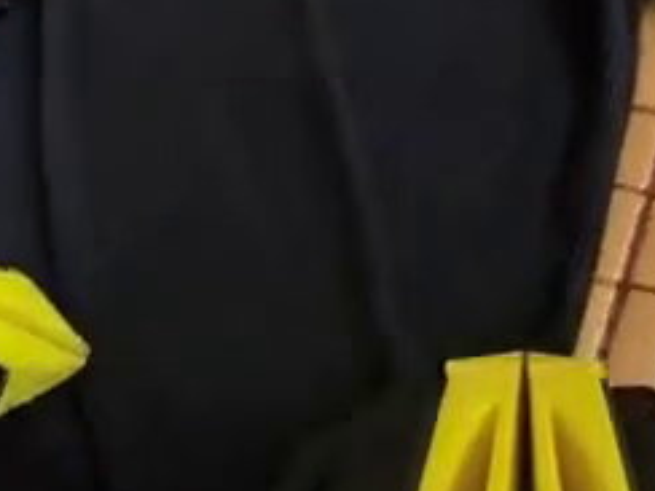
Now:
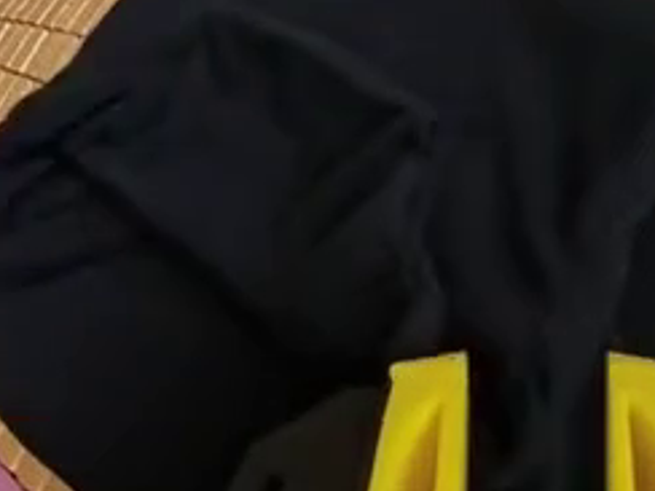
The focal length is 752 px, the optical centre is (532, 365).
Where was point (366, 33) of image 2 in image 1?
out of view
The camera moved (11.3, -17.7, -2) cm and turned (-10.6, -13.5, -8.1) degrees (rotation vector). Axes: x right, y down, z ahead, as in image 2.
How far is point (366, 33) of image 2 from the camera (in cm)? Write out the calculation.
Same point in image 1: out of view, so can't triangulate
Depth ≈ 37.6 cm
